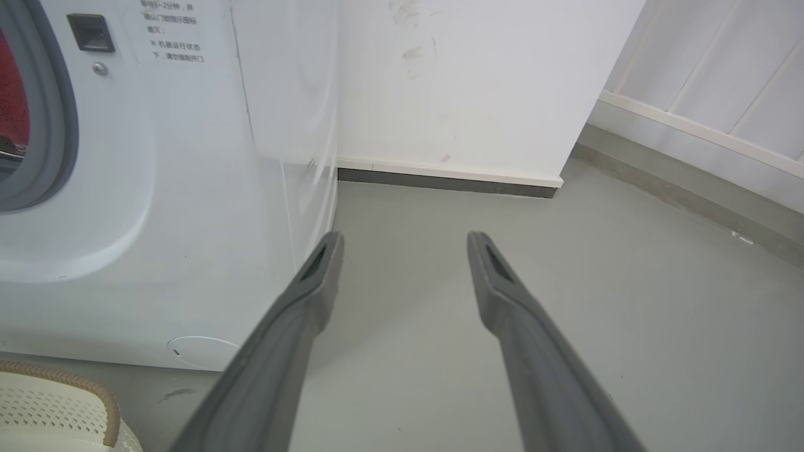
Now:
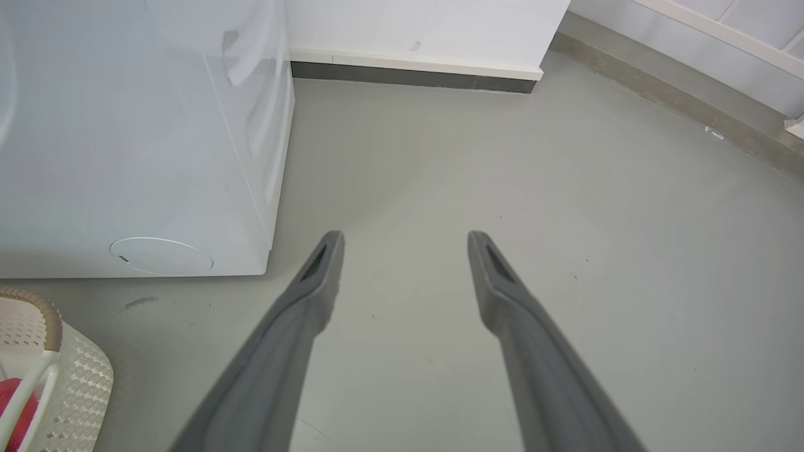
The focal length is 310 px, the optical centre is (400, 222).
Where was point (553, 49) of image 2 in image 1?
[572, 157]
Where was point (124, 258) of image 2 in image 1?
[177, 352]
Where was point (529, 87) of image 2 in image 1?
[550, 193]
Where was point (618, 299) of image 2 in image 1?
[659, 422]
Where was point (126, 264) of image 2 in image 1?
[176, 357]
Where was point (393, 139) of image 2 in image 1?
[424, 240]
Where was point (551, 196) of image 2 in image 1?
[580, 303]
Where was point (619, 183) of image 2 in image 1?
[649, 291]
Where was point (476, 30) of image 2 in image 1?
[500, 147]
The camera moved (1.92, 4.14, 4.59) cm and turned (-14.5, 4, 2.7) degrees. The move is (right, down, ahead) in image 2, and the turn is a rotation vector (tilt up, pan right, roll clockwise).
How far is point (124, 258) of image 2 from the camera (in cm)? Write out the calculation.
Match in image 1: (177, 352)
Lens distortion: too large to triangulate
Estimated depth ≈ 38.5 cm
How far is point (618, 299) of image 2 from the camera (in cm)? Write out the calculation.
Match in image 1: (659, 422)
Lens distortion: too large to triangulate
Estimated depth ≈ 55.2 cm
